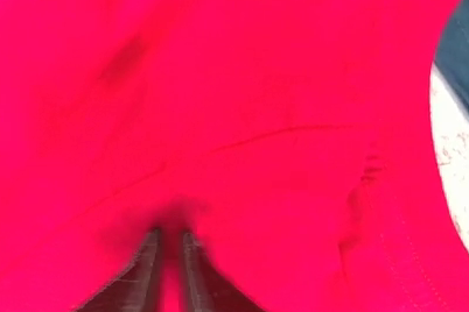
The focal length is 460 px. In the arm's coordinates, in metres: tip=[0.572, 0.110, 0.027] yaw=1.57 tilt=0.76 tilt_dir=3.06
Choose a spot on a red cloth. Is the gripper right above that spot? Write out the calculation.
Red cloth: pixel (210, 72)
Where the gripper would land: (170, 242)
Error right in the image: about 0.012 m
Error up in the image: about 0.054 m
Image right, in the arm's axes = (cos(yaw), sin(yaw)) = (cos(1.57), sin(1.57)) = (0.001, 1.000)
Image up, in the arm's axes = (-sin(yaw), cos(yaw)) = (-1.000, 0.001)
Move = error right * image right + error up * image up = 0.012 * (0.001, 1.000) + 0.054 * (-1.000, 0.001) = (-0.054, 0.012) m
Goal = tip + move = (0.572, 0.110) + (-0.054, 0.012) = (0.518, 0.122) m
Length of the move = sqrt((-0.054)^2 + 0.012^2) = 0.055 m
Lined up (within 0.02 m)? 0.055 >= 0.02, so no
